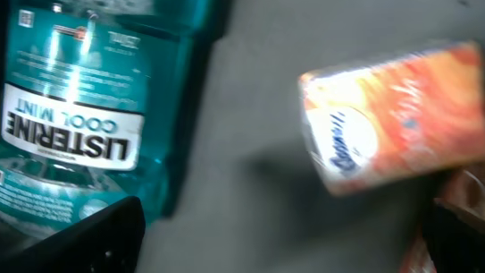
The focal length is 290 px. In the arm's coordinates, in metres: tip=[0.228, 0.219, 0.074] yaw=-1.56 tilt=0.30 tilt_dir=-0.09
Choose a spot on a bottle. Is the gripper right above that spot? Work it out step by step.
Bottle: pixel (110, 8)
Where the gripper would land: (276, 160)
Offset right in the image ≈ -0.063 m
Offset up in the image ≈ 0.069 m
Image right, in the arm's axes = (cos(yaw), sin(yaw)) = (cos(-1.56), sin(-1.56)) = (0.011, -1.000)
Image up, in the arm's axes = (-sin(yaw), cos(yaw)) = (1.000, 0.011)
Move = offset right · image right + offset up · image up = -0.063 · (0.011, -1.000) + 0.069 · (1.000, 0.011) = (0.068, 0.064) m
Target = tip + move = (0.228, 0.219) + (0.068, 0.064) = (0.296, 0.283) m
Distance to move = √(0.068² + 0.064²) = 0.093 m
Lined up (within 0.02 m)? 0.093 ≥ 0.02, so no
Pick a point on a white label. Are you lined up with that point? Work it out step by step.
White label: pixel (84, 135)
Where the gripper would land: (276, 160)
Offset right in the image ≈ -0.078 m
Offset up in the image ≈ 0.020 m
Image right, in the arm's axes = (cos(yaw), sin(yaw)) = (cos(-1.56), sin(-1.56)) = (0.011, -1.000)
Image up, in the arm's axes = (-sin(yaw), cos(yaw)) = (1.000, 0.011)
Move = offset right · image right + offset up · image up = -0.078 · (0.011, -1.000) + 0.020 · (1.000, 0.011) = (0.019, 0.078) m
Target = tip + move = (0.228, 0.219) + (0.019, 0.078) = (0.247, 0.297) m
Distance to move = √(0.019² + 0.078²) = 0.080 m
Lined up (within 0.02 m)? 0.080 ≥ 0.02, so no
